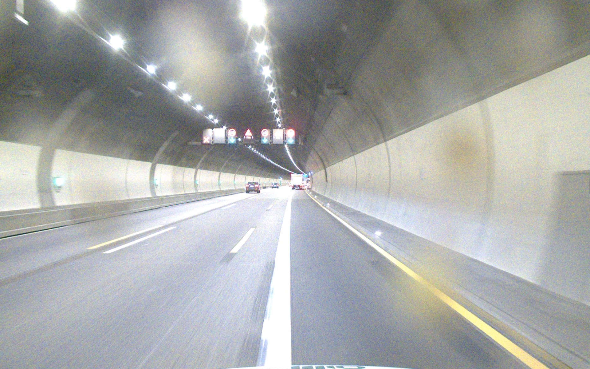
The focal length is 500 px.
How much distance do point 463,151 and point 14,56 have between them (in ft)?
55.1

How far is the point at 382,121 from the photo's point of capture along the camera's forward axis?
1887 centimetres

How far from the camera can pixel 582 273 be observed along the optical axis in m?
6.24

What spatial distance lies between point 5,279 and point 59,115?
20148mm

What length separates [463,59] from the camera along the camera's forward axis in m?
9.80

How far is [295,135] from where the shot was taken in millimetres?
51505

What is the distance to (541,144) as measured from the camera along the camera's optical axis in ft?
25.4

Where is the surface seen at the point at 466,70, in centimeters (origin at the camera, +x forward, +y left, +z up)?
(996, -334, 212)

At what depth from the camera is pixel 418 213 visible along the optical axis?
1454cm

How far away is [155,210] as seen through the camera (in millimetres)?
25368

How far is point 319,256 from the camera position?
34.1ft

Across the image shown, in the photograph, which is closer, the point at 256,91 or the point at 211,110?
the point at 256,91

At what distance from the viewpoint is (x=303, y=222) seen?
1938cm

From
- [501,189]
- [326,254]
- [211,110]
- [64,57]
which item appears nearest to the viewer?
[501,189]

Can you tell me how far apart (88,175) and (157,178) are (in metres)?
16.0

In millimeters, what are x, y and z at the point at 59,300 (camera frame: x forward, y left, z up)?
(6131, 2974, -1403)

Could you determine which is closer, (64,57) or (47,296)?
(47,296)

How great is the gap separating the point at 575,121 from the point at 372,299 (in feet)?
11.8

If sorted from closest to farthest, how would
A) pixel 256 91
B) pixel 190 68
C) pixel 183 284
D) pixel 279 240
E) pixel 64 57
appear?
pixel 183 284 → pixel 279 240 → pixel 64 57 → pixel 190 68 → pixel 256 91

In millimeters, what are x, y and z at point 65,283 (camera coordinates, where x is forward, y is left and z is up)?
(7121, 3367, -1401)

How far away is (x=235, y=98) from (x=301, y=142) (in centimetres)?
1210

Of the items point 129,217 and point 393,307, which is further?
point 129,217

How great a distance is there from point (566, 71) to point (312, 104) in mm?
24725
